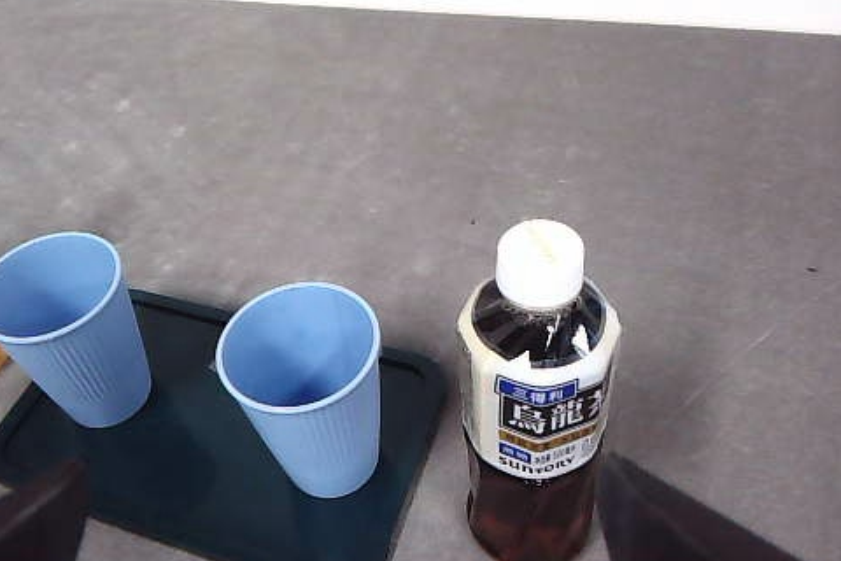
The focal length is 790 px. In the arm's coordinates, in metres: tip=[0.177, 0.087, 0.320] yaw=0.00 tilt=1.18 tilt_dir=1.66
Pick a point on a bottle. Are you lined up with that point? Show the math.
Bottle: pixel (540, 328)
Where the gripper would land if lowered straight down: below the image
Gap right in the image: about 0.051 m
Gap up in the image: about 0.131 m
Image right, in the arm's axes = (cos(yaw), sin(yaw)) = (cos(0.00), sin(0.00)) = (1.000, 0.000)
Image up, in the arm's axes = (-sin(yaw), cos(yaw)) = (0.000, 1.000)
Move = gap right * image right + gap up * image up = 0.051 * (1.000, 0.000) + 0.131 * (0.000, 1.000) = (0.051, 0.131) m
Goal = tip + move = (0.177, 0.087) + (0.051, 0.131) = (0.228, 0.218) m
Length of the move = sqrt(0.051^2 + 0.131^2) = 0.141 m
Lined up (within 0.02 m)? 0.141 >= 0.02, so no
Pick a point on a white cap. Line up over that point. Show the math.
White cap: pixel (540, 263)
Where the gripper would land if lowered straight down: below the image
Gap right in the image: about 0.052 m
Gap up in the image: about 0.139 m
Image right, in the arm's axes = (cos(yaw), sin(yaw)) = (cos(0.00), sin(0.00)) = (1.000, 0.000)
Image up, in the arm's axes = (-sin(yaw), cos(yaw)) = (0.000, 1.000)
Move = gap right * image right + gap up * image up = 0.052 * (1.000, 0.000) + 0.139 * (0.000, 1.000) = (0.052, 0.139) m
Goal = tip + move = (0.177, 0.087) + (0.052, 0.139) = (0.229, 0.226) m
Length of the move = sqrt(0.052^2 + 0.139^2) = 0.148 m
Lined up before moving (within 0.02 m)? 0.148 >= 0.02, so no
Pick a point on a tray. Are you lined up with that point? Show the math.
Tray: pixel (184, 477)
Where the gripper would land if lowered straight down: below the image
Gap right in the image: about -0.149 m
Gap up in the image: about 0.192 m
Image right, in the arm's axes = (cos(yaw), sin(yaw)) = (cos(0.00), sin(0.00)) = (1.000, 0.000)
Image up, in the arm's axes = (-sin(yaw), cos(yaw)) = (0.000, 1.000)
Move = gap right * image right + gap up * image up = -0.149 * (1.000, 0.000) + 0.192 * (0.000, 1.000) = (-0.149, 0.192) m
Goal = tip + move = (0.177, 0.087) + (-0.149, 0.192) = (0.028, 0.279) m
Length of the move = sqrt((-0.149)^2 + 0.192^2) = 0.243 m
Lined up (within 0.02 m)? 0.243 >= 0.02, so no
